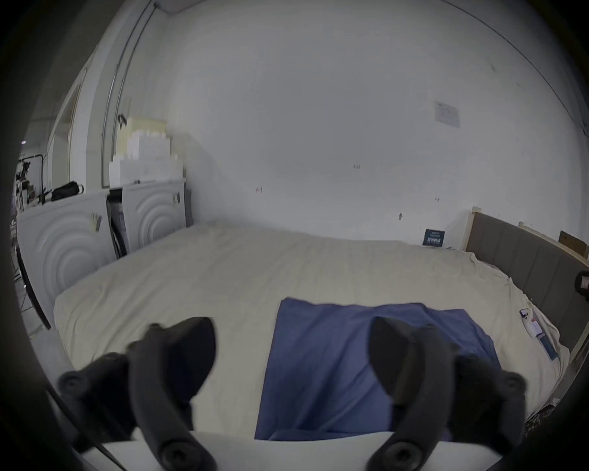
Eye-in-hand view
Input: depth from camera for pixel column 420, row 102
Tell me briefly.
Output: The distance from the camera to pixel column 420, row 102 is 33.1 in.
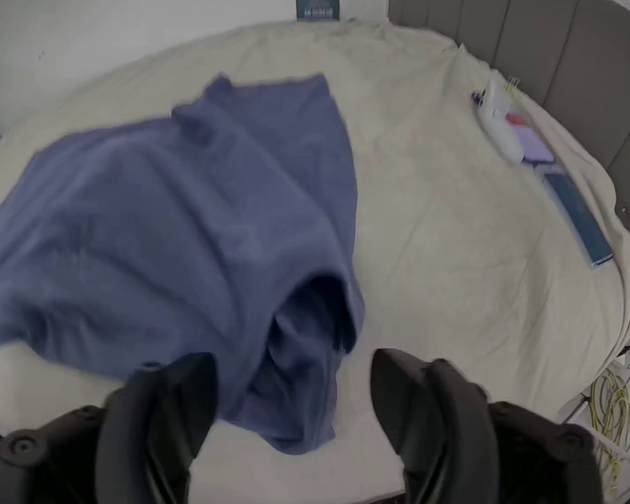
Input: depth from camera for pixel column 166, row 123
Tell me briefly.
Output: The distance from the camera to pixel column 166, row 123 is 12.3 in.
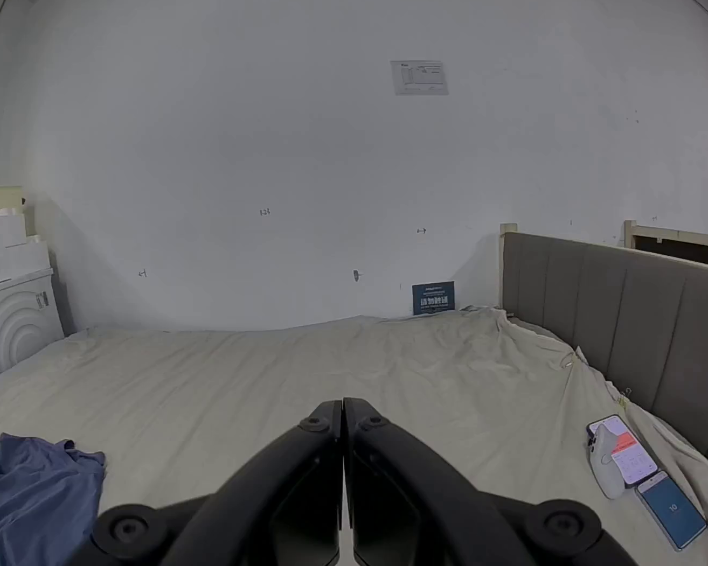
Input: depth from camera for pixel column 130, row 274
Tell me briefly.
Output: The distance from the camera to pixel column 130, row 274 is 47.4 in.
